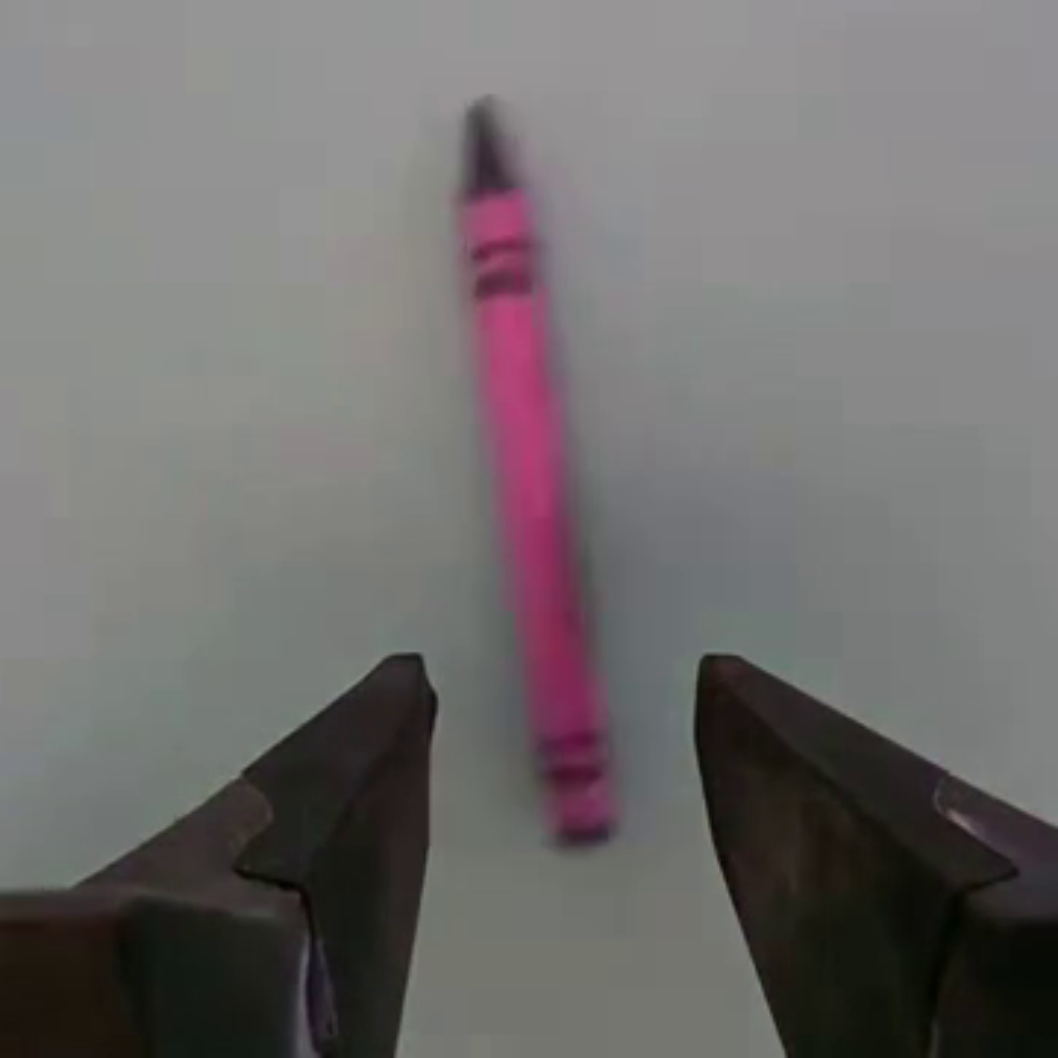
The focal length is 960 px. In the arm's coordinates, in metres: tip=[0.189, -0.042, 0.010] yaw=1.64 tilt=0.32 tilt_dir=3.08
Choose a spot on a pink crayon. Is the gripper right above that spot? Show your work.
Pink crayon: pixel (527, 474)
Where the gripper would land: (563, 703)
Error right in the picture: about -0.005 m
Error up in the picture: about 0.026 m
Picture right, in the arm's axes = (cos(yaw), sin(yaw)) = (cos(1.64), sin(1.64)) = (-0.069, 0.998)
Picture up, in the arm's axes = (-sin(yaw), cos(yaw)) = (-0.998, -0.069)
Move = error right * picture right + error up * picture up = -0.005 * (-0.069, 0.998) + 0.026 * (-0.998, -0.069) = (-0.026, -0.007) m
Target = tip + move = (0.189, -0.042) + (-0.026, -0.007) = (0.163, -0.049) m
Length of the move = sqrt((-0.026)^2 + (-0.007)^2) = 0.027 m
Lined up (within 0.02 m)? 0.027 >= 0.02, so no
